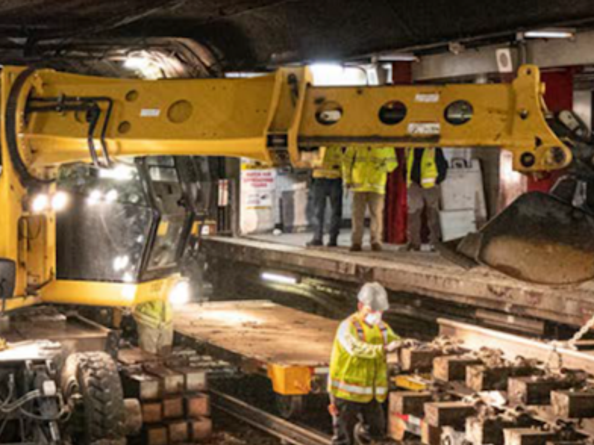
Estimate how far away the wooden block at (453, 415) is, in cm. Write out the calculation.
Edges: (423, 412), (476, 412)
Real size ≈ 37.0 cm
Apparent size = 476 - 423 = 53 px
Focal length ≈ 1520 px
Distance = focal length × real size / apparent size = 1520 × 37.0 / 53 = 1061.1 cm
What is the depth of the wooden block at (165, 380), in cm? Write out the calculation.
Edges: (147, 372), (182, 372)
Real size ≈ 32.3 cm
Apparent size = 182 - 147 = 35 px
Distance = focal length × real size / apparent size = 1520 × 32.3 / 35 = 1402.7 cm
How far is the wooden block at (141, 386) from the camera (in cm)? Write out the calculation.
Edges: (124, 386), (161, 386)
Real size ≈ 33.3 cm
Apparent size = 161 - 124 = 37 px
Distance = focal length × real size / apparent size = 1520 × 33.3 / 37 = 1368.0 cm
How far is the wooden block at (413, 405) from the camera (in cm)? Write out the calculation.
Edges: (389, 396), (433, 398)
Real size ≈ 33.0 cm
Apparent size = √((433 - 389)² + (398 - 396)²) = 44 px
Distance = focal length × real size / apparent size = 1520 × 33.0 / 44 = 1140.0 cm
